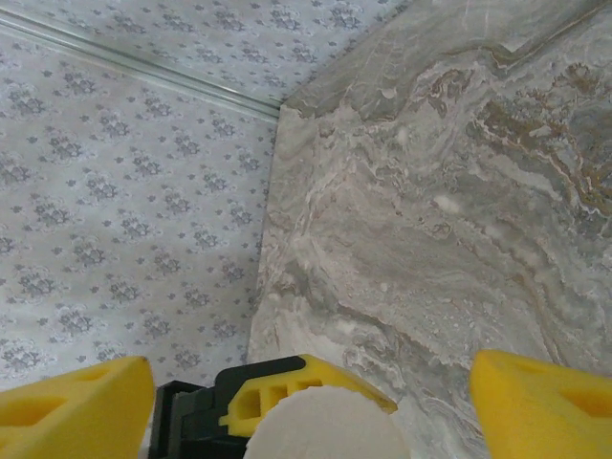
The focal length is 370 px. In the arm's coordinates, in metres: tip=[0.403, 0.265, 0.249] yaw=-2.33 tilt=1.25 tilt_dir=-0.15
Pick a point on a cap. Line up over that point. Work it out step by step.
Cap: at (325, 431)
Where the gripper would land: (333, 372)
Offset right in the picture ~ 0.000 m
Offset up in the picture ~ -0.013 m
Picture right, in the arm's axes = (cos(yaw), sin(yaw)) = (cos(-2.33), sin(-2.33)) = (-0.688, -0.725)
Picture up, in the arm's axes = (-sin(yaw), cos(yaw)) = (0.725, -0.688)
Move = offset right * picture right + offset up * picture up = 0.000 * (-0.688, -0.725) + (-0.013) * (0.725, -0.688) = (-0.009, 0.009) m
Goal = tip + move = (0.403, 0.265) + (-0.009, 0.009) = (0.394, 0.274) m
Length of the move = sqrt((-0.009)**2 + 0.009**2) = 0.013 m
Lined up to begin with (within 0.02 m)? 0.013 < 0.02, so yes
